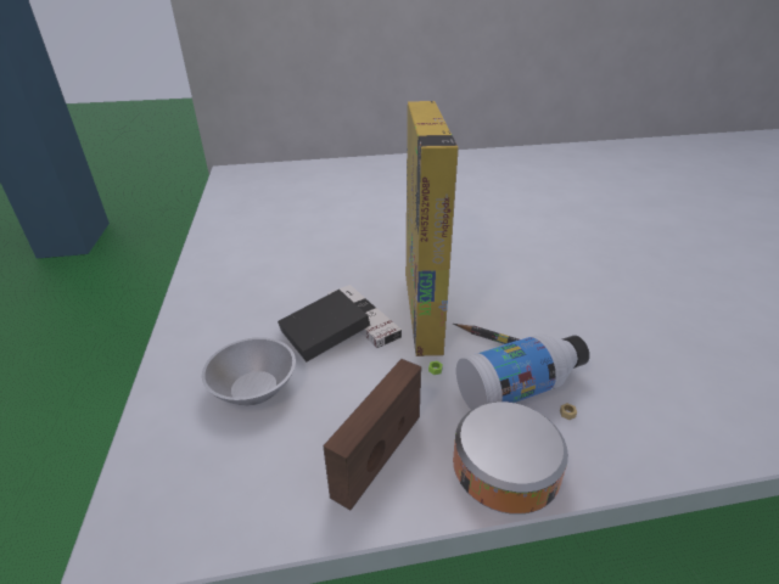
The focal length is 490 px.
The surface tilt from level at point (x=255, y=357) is 52 deg.
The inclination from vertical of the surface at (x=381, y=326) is 90 deg.
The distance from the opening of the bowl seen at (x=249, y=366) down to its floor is 2.6 cm.
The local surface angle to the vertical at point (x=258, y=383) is 90 deg.
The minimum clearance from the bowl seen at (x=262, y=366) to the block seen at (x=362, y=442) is 9.1 cm.
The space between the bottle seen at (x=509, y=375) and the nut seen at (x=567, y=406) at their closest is 1.6 cm.
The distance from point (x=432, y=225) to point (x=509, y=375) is 14.5 cm.
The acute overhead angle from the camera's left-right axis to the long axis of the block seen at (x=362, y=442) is 58 deg.
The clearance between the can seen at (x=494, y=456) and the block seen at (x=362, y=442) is 4.2 cm.
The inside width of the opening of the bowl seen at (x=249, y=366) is 7.9 cm.
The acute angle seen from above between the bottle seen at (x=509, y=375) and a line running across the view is 24 deg.
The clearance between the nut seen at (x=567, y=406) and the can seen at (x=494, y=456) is 3.8 cm.
